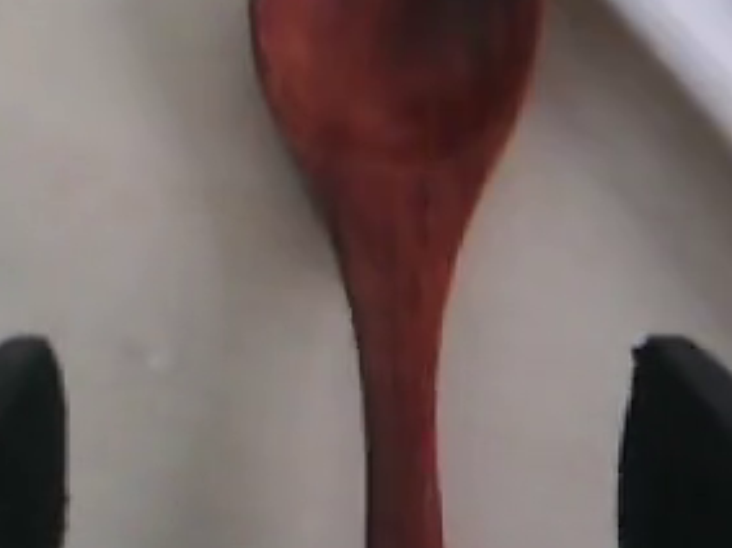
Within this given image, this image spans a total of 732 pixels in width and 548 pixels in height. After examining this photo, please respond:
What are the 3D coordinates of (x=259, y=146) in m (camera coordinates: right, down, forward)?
(-0.015, -0.018, 0.179)

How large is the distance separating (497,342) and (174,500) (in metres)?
0.045

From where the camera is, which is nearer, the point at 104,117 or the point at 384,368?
the point at 384,368

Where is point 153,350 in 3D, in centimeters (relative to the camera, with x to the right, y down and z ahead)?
(-2.7, 1.0, 16.8)

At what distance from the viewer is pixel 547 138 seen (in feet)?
0.581

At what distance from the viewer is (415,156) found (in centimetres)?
16.7

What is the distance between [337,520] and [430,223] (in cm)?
3.8

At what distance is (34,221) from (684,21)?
0.095 meters

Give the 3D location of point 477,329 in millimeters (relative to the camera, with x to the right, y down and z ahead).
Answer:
(14, 7, 168)

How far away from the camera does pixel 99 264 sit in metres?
0.173

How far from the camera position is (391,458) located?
0.510 ft

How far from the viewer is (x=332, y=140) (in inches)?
6.62

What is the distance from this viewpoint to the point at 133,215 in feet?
0.575

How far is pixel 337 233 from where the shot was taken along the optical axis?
16.6 cm

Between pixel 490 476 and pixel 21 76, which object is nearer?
pixel 490 476

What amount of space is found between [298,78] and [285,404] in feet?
0.141

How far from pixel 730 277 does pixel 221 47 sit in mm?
78

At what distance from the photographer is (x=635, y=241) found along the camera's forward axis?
0.171 meters

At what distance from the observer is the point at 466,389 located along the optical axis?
6.51 inches

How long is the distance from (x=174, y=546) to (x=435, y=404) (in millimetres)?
36
